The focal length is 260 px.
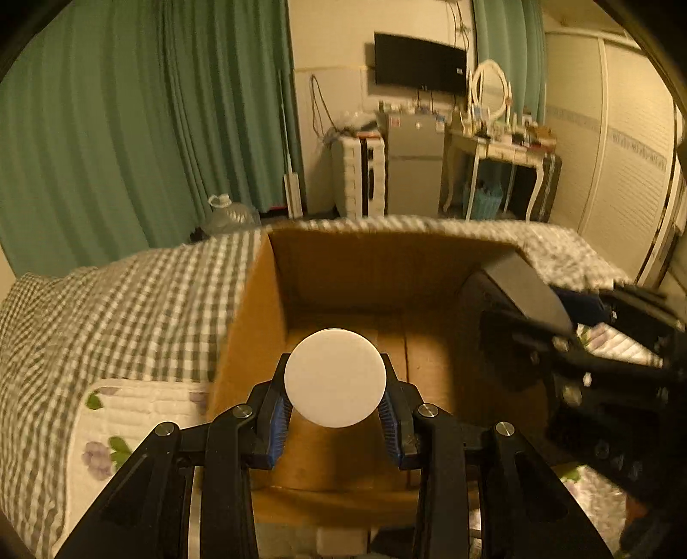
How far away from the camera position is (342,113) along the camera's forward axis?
158.2cm

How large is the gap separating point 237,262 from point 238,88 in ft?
6.068

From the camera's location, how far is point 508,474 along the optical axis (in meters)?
0.046

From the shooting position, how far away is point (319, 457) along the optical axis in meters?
0.185

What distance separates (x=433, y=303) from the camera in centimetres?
25.3

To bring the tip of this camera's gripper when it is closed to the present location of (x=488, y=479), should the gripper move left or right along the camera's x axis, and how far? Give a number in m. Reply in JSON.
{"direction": "right", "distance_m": 0.045}

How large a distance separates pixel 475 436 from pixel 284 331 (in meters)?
0.199

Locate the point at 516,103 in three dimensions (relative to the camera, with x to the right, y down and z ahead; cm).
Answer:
(155.5, -161.8, 138.1)

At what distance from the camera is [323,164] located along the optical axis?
6.058ft

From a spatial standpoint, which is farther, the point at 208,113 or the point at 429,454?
the point at 208,113

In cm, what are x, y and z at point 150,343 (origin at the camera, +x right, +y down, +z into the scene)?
(-21.2, 5.6, 24.9)

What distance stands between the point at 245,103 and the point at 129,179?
3.307ft

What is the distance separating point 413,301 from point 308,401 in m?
0.191

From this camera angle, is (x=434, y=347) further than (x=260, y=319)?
Yes

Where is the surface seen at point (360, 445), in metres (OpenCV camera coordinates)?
(0.022, 0.123, 0.192)

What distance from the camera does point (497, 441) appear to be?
59mm

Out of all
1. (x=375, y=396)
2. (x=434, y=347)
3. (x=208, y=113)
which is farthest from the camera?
(x=208, y=113)

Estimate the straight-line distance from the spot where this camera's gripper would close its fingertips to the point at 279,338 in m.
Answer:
0.107

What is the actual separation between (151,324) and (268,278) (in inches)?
7.92

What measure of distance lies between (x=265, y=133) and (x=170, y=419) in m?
2.021

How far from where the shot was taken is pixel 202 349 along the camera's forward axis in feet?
0.813

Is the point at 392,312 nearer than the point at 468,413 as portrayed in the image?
No

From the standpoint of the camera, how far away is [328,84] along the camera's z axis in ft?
4.709

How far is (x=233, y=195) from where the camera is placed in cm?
194.6

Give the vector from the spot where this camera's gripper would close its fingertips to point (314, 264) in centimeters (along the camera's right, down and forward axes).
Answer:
(-1.5, -5.9, 8.2)

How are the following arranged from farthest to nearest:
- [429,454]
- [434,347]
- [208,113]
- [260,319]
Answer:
[208,113], [434,347], [260,319], [429,454]

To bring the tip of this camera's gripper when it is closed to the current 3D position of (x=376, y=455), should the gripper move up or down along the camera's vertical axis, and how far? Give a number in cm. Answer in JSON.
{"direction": "down", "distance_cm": 9.5}
